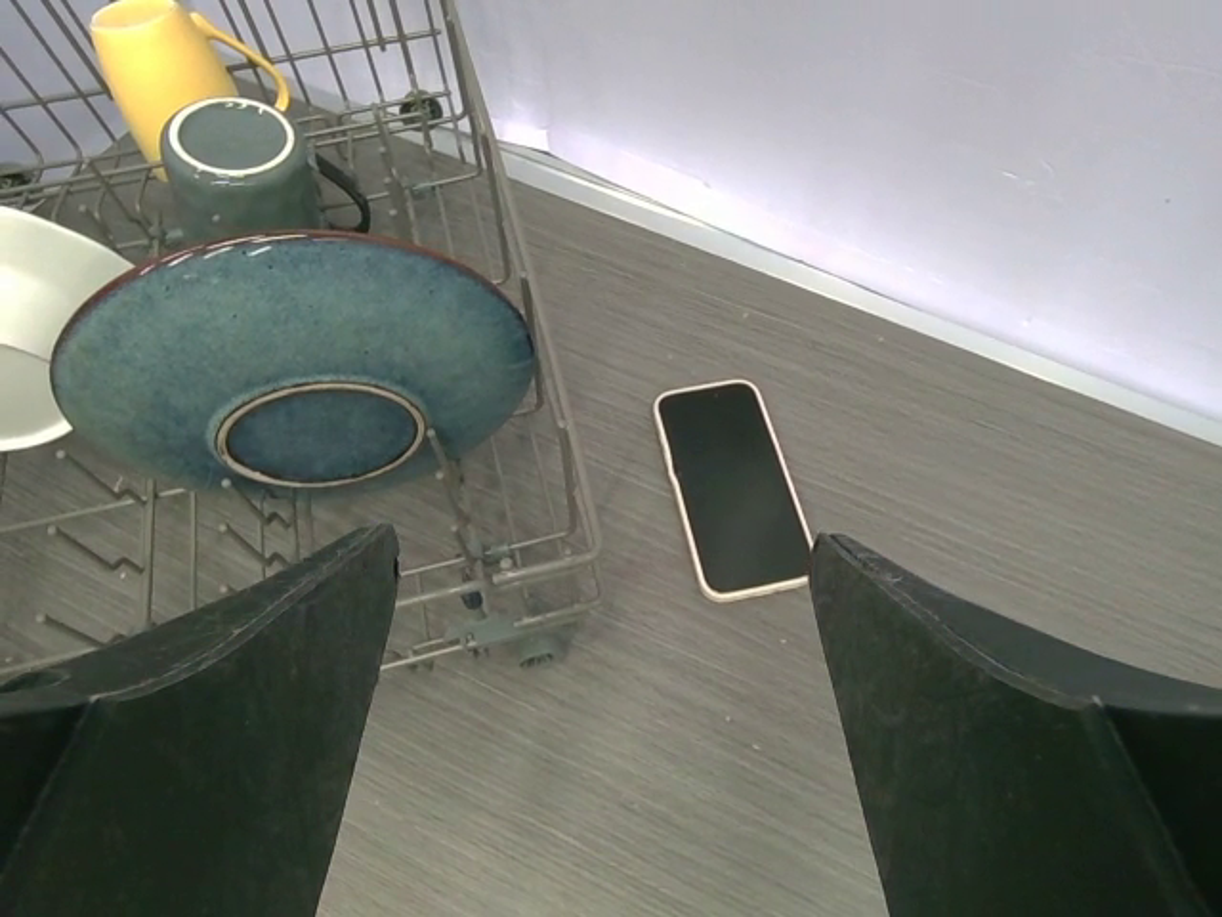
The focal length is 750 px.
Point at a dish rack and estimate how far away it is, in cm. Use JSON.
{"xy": [142, 533], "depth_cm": 47.0}
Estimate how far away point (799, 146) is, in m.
0.541
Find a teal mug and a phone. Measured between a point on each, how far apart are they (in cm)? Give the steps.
Teal mug: pixel (239, 163), depth ~ 44.7 cm
Phone: pixel (745, 524), depth ~ 47.7 cm
Gap in the image plane ~ 38.0 cm
Depth gap = 47.7 - 44.7 = 3.0 cm
Distance = sqrt(gap in the image plane**2 + depth gap**2) = sqrt(38.0**2 + 3.0**2) = 38.1 cm
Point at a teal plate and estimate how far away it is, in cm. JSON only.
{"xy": [281, 362], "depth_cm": 30.2}
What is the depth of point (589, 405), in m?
0.524
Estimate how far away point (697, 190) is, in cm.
61.9
